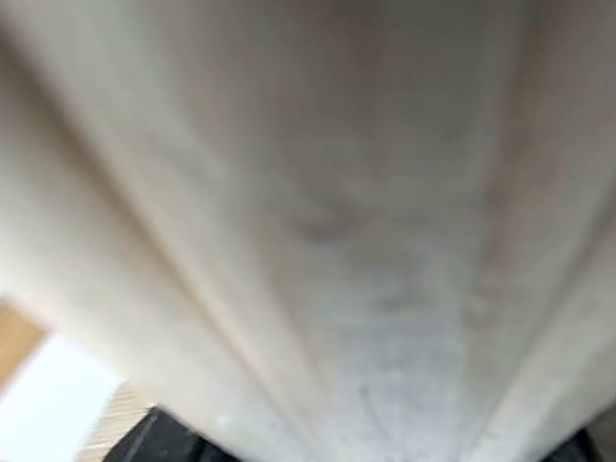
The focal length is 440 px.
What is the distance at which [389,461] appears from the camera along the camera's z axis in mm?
62

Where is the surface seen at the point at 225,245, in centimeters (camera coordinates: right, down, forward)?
(-0.8, 0.2, 4.4)

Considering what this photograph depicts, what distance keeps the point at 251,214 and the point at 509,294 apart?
0.03 meters

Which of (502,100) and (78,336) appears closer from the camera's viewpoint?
(502,100)

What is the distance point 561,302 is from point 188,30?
42 millimetres

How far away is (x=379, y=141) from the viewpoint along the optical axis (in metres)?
0.04

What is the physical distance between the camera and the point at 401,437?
0.192 ft

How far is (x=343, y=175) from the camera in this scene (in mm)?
38

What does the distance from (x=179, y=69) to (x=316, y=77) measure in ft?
0.03

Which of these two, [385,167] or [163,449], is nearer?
[385,167]

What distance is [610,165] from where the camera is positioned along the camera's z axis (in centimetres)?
3.5

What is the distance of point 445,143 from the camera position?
36 millimetres

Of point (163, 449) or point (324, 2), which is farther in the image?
point (163, 449)

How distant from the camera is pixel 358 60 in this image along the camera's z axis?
35 millimetres

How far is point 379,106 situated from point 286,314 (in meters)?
0.02

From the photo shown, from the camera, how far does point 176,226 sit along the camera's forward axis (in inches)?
1.73

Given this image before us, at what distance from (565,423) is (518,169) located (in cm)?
4.2

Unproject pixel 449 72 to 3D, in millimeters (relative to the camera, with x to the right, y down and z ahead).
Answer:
(11, -12, 34)

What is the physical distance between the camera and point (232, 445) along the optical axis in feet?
0.21

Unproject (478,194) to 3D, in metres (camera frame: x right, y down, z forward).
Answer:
(0.015, -0.003, 0.037)
